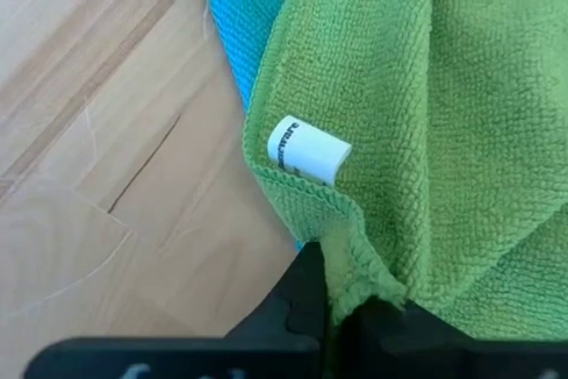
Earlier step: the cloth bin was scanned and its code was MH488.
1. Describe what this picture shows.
A black gripper pinches the corner of a green textured cloth with a white tag, with some blue cloth beneath it on a light wooden surface.
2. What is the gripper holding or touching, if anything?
The gripper is holding a corner of the green cloth.
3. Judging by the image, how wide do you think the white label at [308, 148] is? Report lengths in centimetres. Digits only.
1.5
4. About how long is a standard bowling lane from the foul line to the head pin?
It is 60 feet, or about 18.3 metres.
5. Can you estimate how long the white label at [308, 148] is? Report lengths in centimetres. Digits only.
2.2
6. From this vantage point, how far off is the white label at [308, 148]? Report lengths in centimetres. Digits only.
11.0
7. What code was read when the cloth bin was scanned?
The cloth bin's code was MH488.
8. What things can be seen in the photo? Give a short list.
Green cloth, blue cloth, white tag, wooden surface, black gripper
